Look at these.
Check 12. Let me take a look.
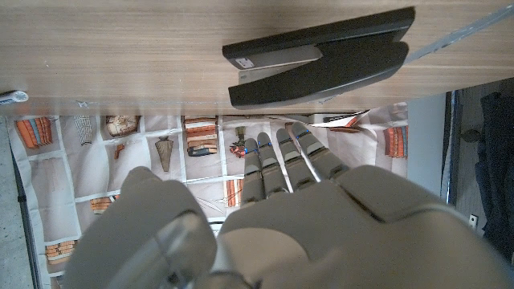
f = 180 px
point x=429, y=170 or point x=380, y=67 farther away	point x=429, y=170
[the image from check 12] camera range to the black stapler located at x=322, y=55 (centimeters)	15.3
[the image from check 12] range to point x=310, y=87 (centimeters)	15.6
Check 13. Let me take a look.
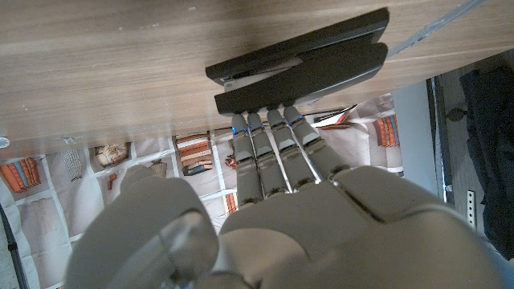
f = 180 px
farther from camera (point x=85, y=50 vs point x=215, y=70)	point x=215, y=70
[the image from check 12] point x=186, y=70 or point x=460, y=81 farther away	point x=460, y=81
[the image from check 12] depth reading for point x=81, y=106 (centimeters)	51.4
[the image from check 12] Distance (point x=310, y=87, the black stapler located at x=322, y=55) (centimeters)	2.6
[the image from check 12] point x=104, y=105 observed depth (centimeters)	50.7
